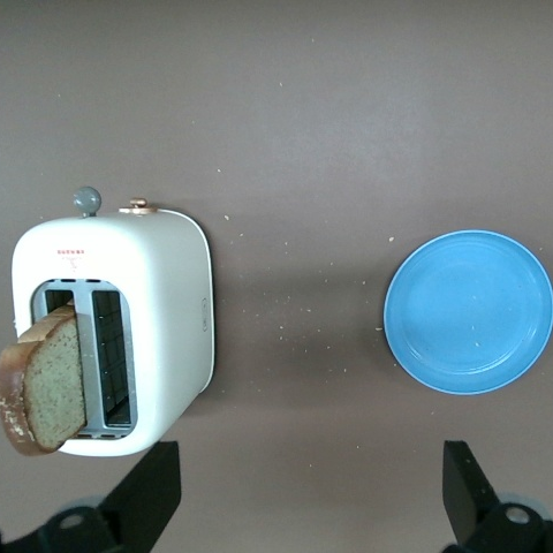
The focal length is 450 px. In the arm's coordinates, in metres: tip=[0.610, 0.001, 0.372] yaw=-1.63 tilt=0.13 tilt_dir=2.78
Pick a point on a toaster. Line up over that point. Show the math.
Toaster: pixel (134, 265)
Where the gripper would land: (345, 266)
Error right in the image ≈ -0.176 m
Error up in the image ≈ 0.031 m
Image right, in the arm's axes = (cos(yaw), sin(yaw)) = (cos(-1.63), sin(-1.63)) = (-0.059, -0.998)
Image up, in the arm's axes = (-sin(yaw), cos(yaw)) = (0.998, -0.059)
Move = error right × image right + error up × image up = -0.176 × (-0.059, -0.998) + 0.031 × (0.998, -0.059) = (0.041, 0.174) m
New position = tip + move = (0.610, 0.001) + (0.041, 0.174) = (0.651, 0.175) m
Length of the move = √(0.041² + 0.174²) = 0.179 m
Lined up to begin with (within 0.02 m)? 0.179 ≥ 0.02, so no
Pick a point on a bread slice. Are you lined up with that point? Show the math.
Bread slice: pixel (39, 369)
Where the gripper would land: (345, 266)
Error right in the image ≈ -0.233 m
Error up in the image ≈ -0.041 m
Image right, in the arm's axes = (cos(yaw), sin(yaw)) = (cos(-1.63), sin(-1.63)) = (-0.059, -0.998)
Image up, in the arm's axes = (-sin(yaw), cos(yaw)) = (0.998, -0.059)
Move = error right × image right + error up × image up = -0.233 × (-0.059, -0.998) + (-0.041) × (0.998, -0.059) = (-0.027, 0.235) m
New position = tip + move = (0.610, 0.001) + (-0.027, 0.235) = (0.583, 0.236) m
Length of the move = √((-0.027)² + 0.235²) = 0.237 m
Lined up (within 0.02 m)? 0.237 ≥ 0.02, so no
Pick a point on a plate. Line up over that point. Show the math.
Plate: pixel (469, 308)
Where the gripper would land: (345, 266)
Error right in the image ≈ 0.148 m
Error up in the image ≈ -0.051 m
Image right, in the arm's axes = (cos(yaw), sin(yaw)) = (cos(-1.63), sin(-1.63)) = (-0.059, -0.998)
Image up, in the arm's axes = (-sin(yaw), cos(yaw)) = (0.998, -0.059)
Move = error right × image right + error up × image up = 0.148 × (-0.059, -0.998) + (-0.051) × (0.998, -0.059) = (-0.060, -0.145) m
New position = tip + move = (0.610, 0.001) + (-0.060, -0.145) = (0.550, -0.144) m
Length of the move = √((-0.060)² + (-0.145)²) = 0.157 m
Lined up to begin with (within 0.02 m)? 0.157 ≥ 0.02, so no
